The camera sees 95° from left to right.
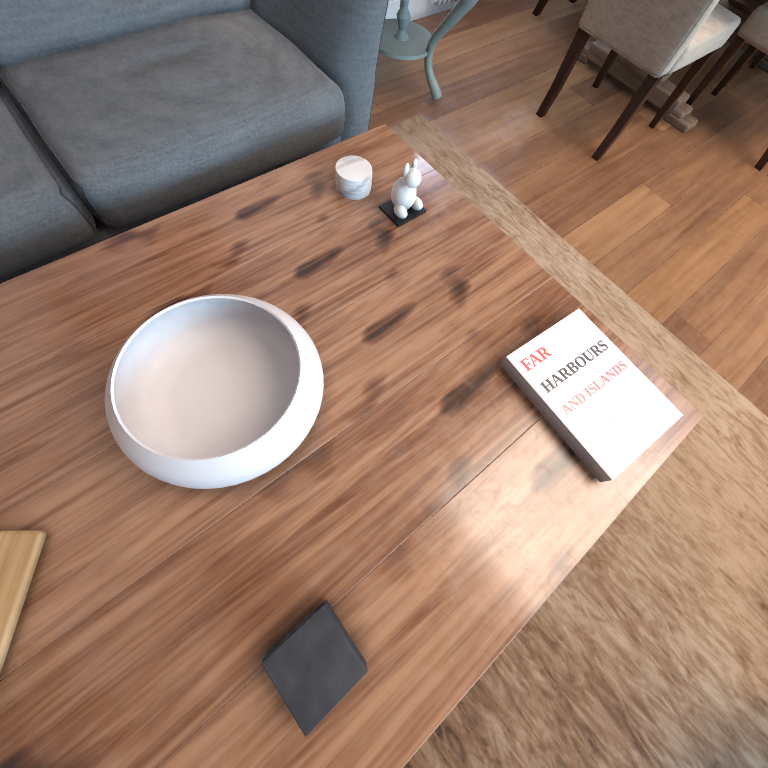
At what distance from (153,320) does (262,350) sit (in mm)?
213

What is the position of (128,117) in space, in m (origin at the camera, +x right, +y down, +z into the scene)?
(-0.734, -0.766, 1.001)

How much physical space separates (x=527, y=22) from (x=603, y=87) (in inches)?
29.72

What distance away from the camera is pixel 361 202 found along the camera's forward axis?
101.1 cm

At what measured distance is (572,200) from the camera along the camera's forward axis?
5.669 feet

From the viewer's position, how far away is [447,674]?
24.00 inches

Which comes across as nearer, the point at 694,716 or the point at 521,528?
the point at 521,528

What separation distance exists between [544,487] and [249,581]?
2.022 feet

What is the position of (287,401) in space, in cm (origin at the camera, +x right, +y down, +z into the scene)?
(-20.9, 3.8, 75.5)

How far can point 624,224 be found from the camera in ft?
5.577

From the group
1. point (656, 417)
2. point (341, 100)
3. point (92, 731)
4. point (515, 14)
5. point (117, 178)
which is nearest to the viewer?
point (92, 731)

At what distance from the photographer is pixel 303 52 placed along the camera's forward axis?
123.8 centimetres

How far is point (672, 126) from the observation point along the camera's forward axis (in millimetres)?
2058

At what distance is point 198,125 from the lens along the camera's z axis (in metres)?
1.030

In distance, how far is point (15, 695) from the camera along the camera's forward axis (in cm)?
54.5

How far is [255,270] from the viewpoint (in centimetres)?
88.6

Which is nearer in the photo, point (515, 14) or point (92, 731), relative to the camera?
point (92, 731)

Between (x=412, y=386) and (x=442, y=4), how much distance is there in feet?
9.041

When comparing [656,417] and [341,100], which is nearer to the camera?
[656,417]

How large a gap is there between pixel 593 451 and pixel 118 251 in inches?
47.79

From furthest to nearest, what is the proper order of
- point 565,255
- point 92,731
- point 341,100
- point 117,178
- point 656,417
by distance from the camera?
point 565,255, point 341,100, point 117,178, point 656,417, point 92,731

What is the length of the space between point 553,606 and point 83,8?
2.288m

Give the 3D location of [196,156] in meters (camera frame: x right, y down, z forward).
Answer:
(-0.558, -0.677, 1.038)
